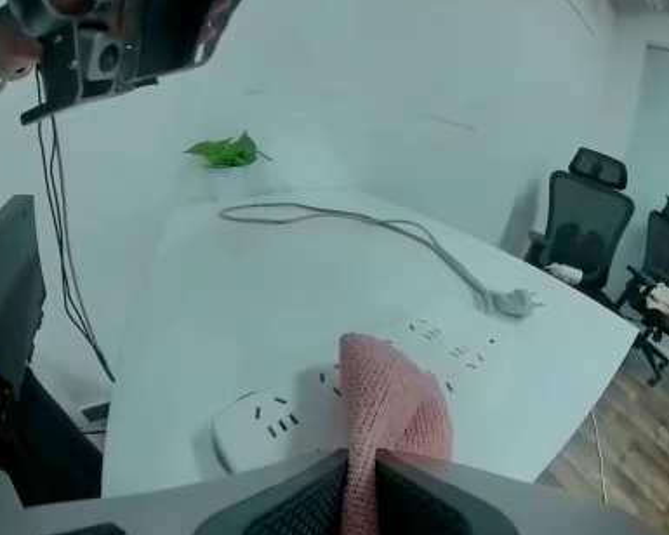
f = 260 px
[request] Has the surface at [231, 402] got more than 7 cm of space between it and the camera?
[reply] yes
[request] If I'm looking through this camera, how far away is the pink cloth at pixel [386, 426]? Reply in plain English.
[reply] The camera's distance to the pink cloth at pixel [386, 426] comes out to 9.3 cm.
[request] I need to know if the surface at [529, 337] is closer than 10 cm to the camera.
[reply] no
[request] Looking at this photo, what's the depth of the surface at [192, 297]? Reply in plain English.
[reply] The distance between the lens and the surface at [192, 297] is 28.6 cm.
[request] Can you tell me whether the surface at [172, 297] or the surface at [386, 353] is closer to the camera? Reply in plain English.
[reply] The surface at [172, 297] and the surface at [386, 353] differ in depth, and the closer of them is the surface at [386, 353].
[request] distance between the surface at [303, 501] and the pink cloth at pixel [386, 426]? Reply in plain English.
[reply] The direct distance between the surface at [303, 501] and the pink cloth at pixel [386, 426] works out to 4.6 cm.
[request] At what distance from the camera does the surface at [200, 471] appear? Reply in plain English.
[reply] From where the picture was taken, the surface at [200, 471] is about 11.4 cm away.
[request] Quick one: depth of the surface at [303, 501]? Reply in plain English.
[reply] The surface at [303, 501] appears at a camera distance of 6.1 cm.
